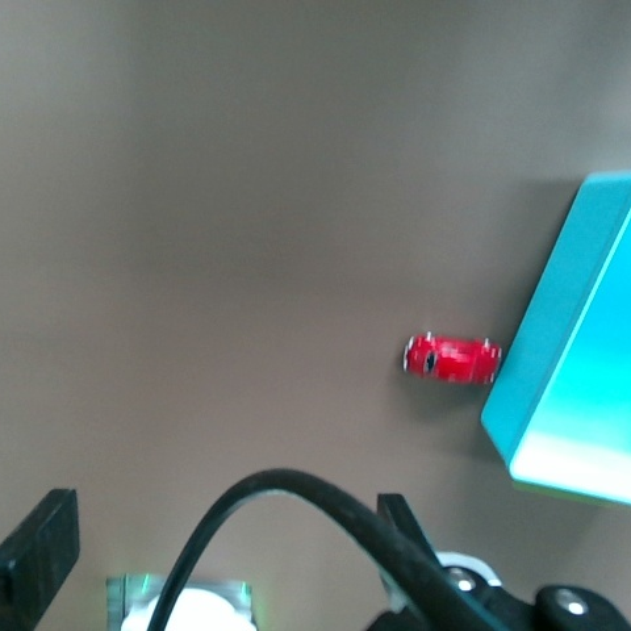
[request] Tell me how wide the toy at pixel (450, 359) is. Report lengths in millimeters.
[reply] 42
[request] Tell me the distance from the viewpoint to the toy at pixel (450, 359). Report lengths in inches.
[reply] 18.8
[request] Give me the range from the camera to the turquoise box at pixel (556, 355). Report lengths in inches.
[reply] 16.2
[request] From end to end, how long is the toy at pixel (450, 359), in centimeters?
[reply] 8.8
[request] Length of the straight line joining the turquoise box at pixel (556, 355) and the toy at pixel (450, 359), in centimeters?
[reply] 9.2
